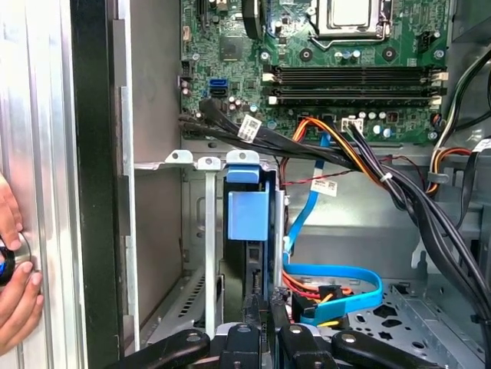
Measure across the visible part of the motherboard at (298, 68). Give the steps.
True span ≈ 23.4 cm
Edges: (182, 66), (446, 72)
Span in pixels = √((446 - 182)² + (72 - 66)²) = 264 px
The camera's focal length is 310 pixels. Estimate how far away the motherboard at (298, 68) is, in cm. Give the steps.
Distance from the camera = focal length × true span / span in pixels = 310 × 23.4 / 264 = 27.5 cm
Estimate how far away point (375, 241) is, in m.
0.31
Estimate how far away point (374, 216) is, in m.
0.31
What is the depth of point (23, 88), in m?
0.33
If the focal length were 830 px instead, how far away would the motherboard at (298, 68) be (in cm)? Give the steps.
Distance from the camera = focal length × true span / span in pixels = 830 × 23.4 / 264 = 73.6 cm
